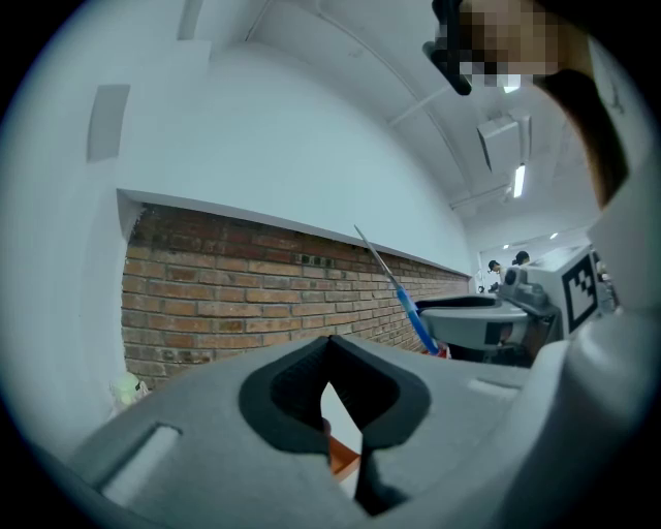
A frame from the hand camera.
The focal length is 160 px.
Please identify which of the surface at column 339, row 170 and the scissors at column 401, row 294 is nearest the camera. The scissors at column 401, row 294
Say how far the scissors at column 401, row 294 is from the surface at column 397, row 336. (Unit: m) Approx. 1.171m
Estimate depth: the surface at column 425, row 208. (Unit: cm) Approx. 152.1cm
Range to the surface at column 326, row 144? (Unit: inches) Approx. 29.2in
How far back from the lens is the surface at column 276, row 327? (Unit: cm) Approx. 60.0cm
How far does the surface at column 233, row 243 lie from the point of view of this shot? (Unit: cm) Approx. 55.5cm
